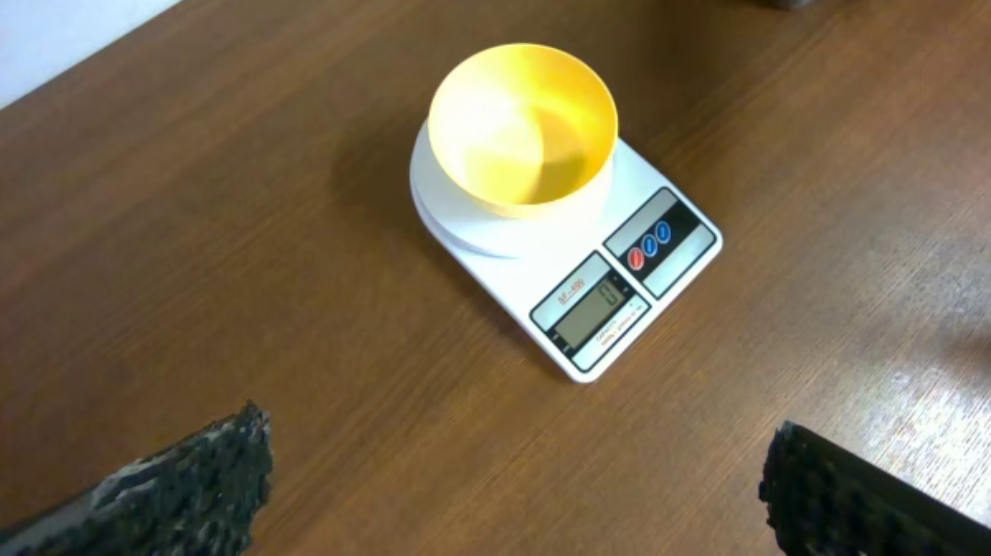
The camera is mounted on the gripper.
TCP to the pale yellow bowl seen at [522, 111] along tool axis (m) ... 0.33
TCP to the white scale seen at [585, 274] along tool axis (m) ... 0.26
the white scale lateral offset from the jaws (m; use signs: + is right) ... 0.04
